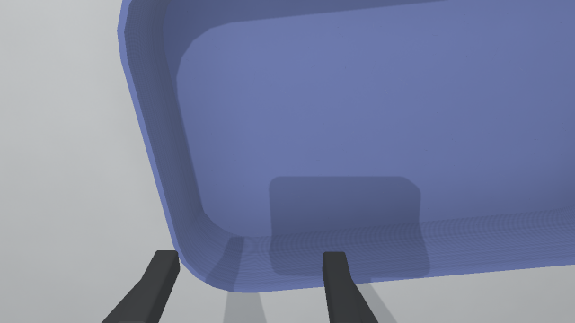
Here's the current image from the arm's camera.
Hand cam up/down from the tool axis for point (233, 322) ... Down.
in-hand camera vertical offset from the tool axis to the tray at pixel (357, 135) ... 13 mm up.
point (216, 319) fingertip range ... 159 mm.
the tray at pixel (357, 135) forward distance from tips along the approach axis ... 86 mm.
